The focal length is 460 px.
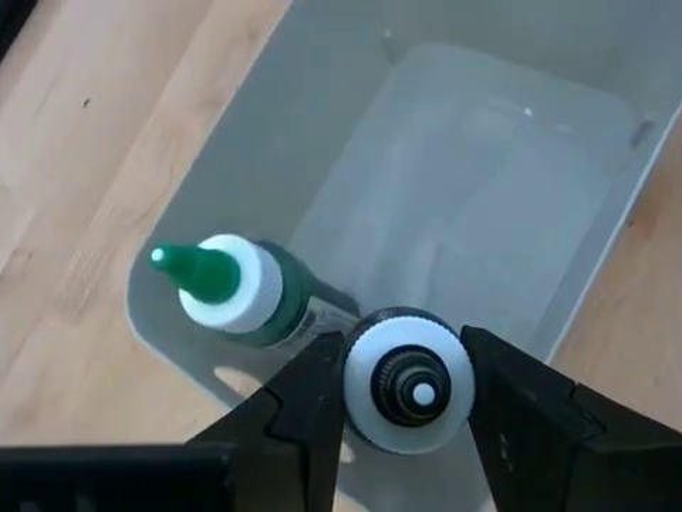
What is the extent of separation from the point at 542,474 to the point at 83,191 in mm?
302

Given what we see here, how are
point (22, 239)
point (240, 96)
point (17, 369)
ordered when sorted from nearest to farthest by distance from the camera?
point (240, 96) → point (17, 369) → point (22, 239)

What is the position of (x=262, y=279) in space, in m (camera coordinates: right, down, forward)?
(-0.021, 0.006, 0.127)

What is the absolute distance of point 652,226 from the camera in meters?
0.185

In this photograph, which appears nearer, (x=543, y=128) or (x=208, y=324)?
(x=208, y=324)

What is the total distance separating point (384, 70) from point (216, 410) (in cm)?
18.9

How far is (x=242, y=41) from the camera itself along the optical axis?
0.280 metres

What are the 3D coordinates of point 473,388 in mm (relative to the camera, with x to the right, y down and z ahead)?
(26, 26, 90)

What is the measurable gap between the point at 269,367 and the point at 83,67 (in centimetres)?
26.4

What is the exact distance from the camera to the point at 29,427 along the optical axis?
0.848ft

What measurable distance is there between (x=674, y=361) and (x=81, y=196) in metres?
0.321

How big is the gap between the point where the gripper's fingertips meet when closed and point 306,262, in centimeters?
12.4

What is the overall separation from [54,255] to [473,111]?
0.840 feet

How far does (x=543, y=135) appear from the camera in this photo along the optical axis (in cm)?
20.6

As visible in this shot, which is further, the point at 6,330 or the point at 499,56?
the point at 6,330

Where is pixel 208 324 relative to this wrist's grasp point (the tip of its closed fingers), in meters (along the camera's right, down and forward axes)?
(-0.049, -0.002, 0.016)

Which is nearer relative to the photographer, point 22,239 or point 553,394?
point 553,394

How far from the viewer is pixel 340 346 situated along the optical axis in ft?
0.309

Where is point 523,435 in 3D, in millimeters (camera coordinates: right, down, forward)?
(30, 29, 73)

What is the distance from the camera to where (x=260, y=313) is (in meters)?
0.130

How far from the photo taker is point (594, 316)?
7.23 inches

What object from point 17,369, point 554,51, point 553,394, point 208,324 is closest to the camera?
point 553,394

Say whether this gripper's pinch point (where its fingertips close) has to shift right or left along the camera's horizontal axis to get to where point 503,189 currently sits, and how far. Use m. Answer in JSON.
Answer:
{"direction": "right", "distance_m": 0.060}

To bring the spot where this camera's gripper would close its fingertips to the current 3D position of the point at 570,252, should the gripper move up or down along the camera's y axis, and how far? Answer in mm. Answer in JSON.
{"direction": "up", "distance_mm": 22}

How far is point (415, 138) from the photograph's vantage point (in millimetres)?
226

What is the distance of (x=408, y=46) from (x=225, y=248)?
0.164m

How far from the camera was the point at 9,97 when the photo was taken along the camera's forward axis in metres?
0.334
